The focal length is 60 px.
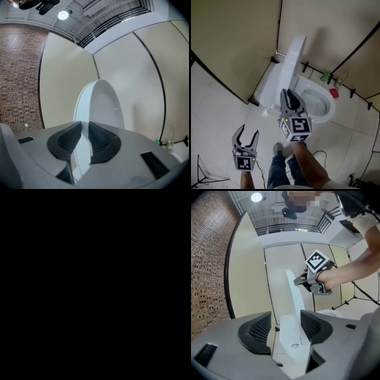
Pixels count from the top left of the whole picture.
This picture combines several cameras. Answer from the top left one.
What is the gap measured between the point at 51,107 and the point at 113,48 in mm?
1153

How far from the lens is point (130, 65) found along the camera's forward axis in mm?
670

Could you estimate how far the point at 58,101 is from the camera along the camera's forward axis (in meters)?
0.374

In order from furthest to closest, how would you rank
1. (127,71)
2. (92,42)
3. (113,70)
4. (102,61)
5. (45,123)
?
(92,42) → (102,61) → (113,70) → (127,71) → (45,123)

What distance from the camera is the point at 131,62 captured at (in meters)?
0.656

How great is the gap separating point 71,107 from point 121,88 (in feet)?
2.269

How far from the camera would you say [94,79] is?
857 mm

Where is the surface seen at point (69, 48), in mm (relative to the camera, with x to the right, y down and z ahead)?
(-303, -606, 545)

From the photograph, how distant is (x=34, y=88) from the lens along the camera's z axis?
3.459ft

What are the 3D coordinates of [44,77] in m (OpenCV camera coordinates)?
(-0.369, -0.135, 0.309)

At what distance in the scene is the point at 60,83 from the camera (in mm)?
414

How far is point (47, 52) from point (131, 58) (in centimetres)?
100.4

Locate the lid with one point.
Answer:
[103, 107]

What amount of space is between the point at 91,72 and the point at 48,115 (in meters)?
0.786

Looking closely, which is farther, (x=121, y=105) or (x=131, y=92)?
(x=121, y=105)

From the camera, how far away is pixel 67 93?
0.452 m

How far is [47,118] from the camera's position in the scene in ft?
0.926

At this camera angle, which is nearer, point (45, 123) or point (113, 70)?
point (45, 123)
